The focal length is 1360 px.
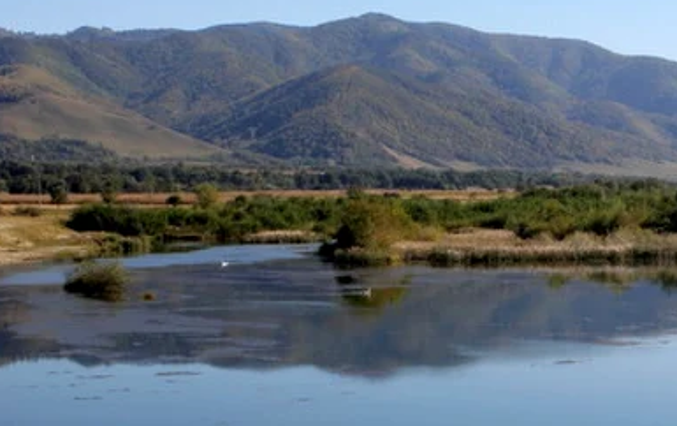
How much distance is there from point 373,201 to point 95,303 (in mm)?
23260

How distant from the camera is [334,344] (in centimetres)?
2970

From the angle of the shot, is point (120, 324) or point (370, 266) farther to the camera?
point (370, 266)

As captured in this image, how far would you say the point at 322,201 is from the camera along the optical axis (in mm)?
71552

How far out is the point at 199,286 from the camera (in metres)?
40.9

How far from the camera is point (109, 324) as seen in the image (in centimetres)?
3263

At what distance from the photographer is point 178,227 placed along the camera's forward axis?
64904 mm

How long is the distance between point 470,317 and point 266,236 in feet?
93.7

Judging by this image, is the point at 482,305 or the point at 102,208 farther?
the point at 102,208

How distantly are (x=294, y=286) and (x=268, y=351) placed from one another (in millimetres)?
12283

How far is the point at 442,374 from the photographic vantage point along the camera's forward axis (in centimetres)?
2642

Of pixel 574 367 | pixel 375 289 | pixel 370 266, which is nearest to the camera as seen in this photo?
pixel 574 367

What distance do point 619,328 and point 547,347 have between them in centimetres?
356

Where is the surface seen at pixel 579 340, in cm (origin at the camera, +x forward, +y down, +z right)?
(3034, 286, 539)

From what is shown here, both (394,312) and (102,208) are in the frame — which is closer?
(394,312)

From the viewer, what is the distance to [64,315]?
3420 cm

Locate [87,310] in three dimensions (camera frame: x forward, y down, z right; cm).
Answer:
(3527, 248, -637)

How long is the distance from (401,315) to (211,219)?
32483 mm

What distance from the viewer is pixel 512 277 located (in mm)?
44303

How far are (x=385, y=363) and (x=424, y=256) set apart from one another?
23.4 meters

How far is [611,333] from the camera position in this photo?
3137 centimetres

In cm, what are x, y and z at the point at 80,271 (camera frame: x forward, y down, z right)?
(4007, 170, -744)

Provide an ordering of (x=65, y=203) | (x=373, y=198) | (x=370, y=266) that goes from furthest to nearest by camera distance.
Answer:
(x=65, y=203) > (x=373, y=198) > (x=370, y=266)
